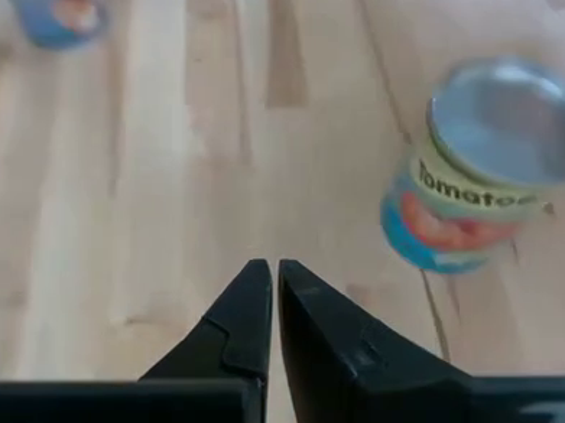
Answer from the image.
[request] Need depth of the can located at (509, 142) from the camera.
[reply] about 0.189 m
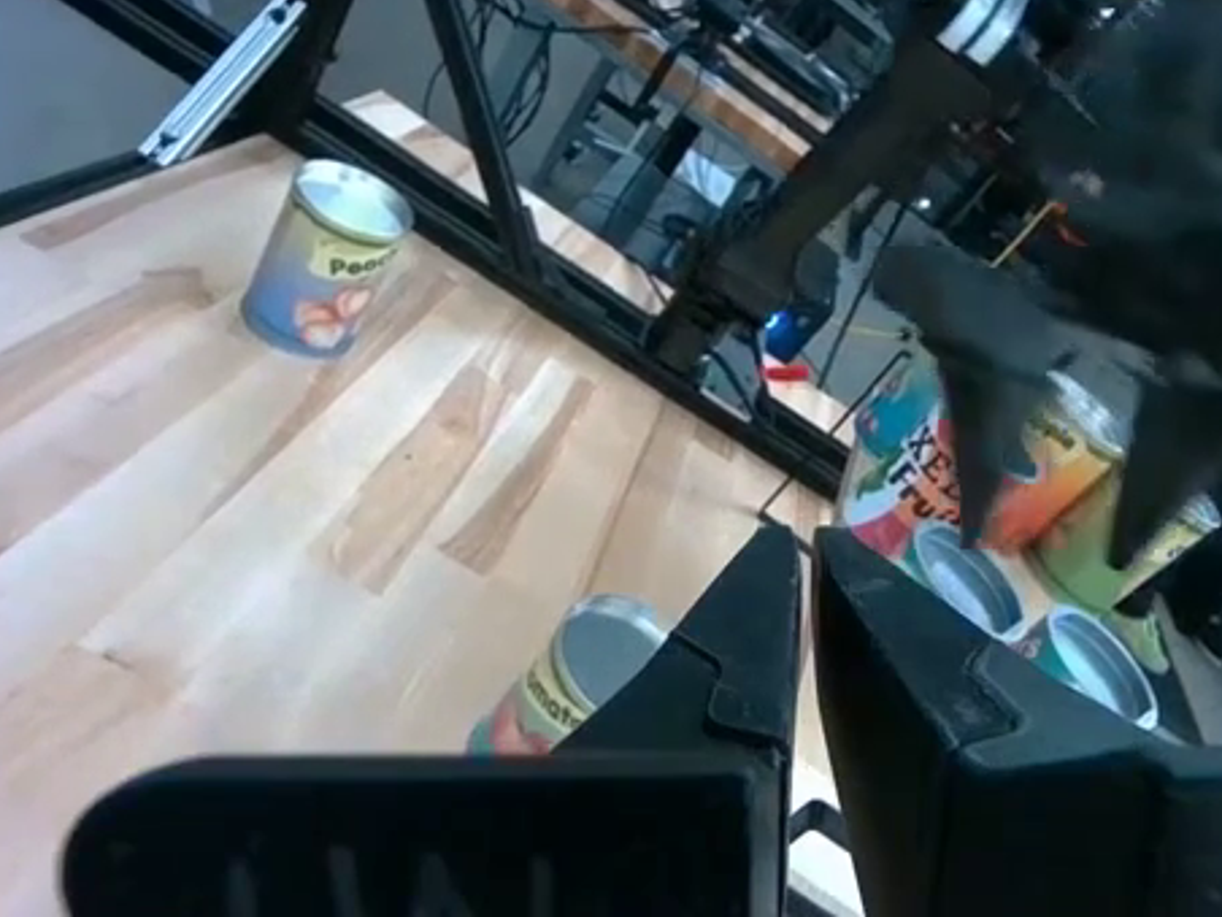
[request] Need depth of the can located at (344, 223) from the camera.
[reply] about 0.485 m
